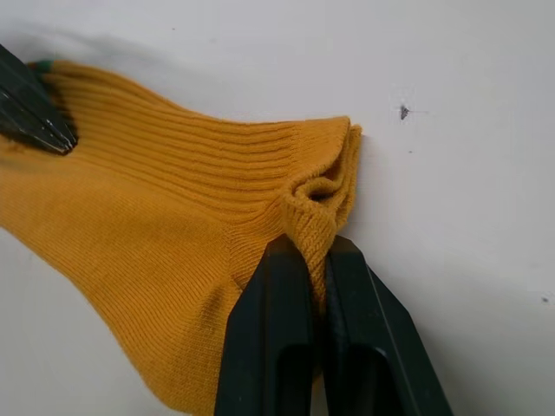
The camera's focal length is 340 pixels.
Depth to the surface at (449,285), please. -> Approximately 8.8cm.
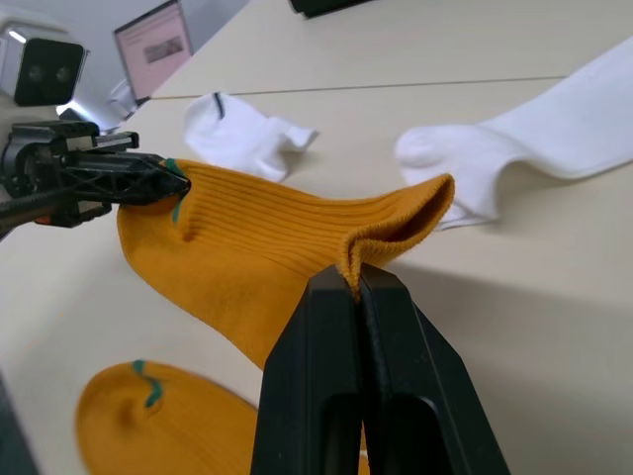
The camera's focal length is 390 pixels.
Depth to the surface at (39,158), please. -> Approximately 21.7cm.
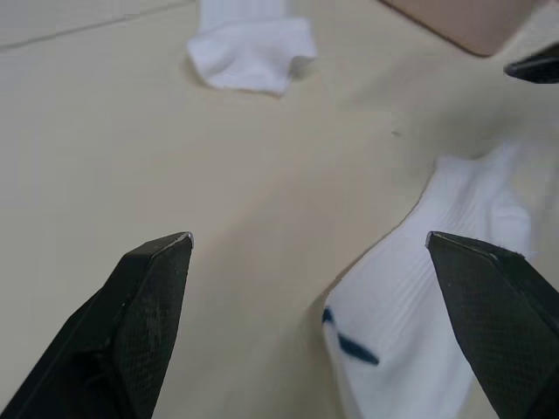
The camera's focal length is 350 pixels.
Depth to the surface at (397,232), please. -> Approximately 21.8cm.
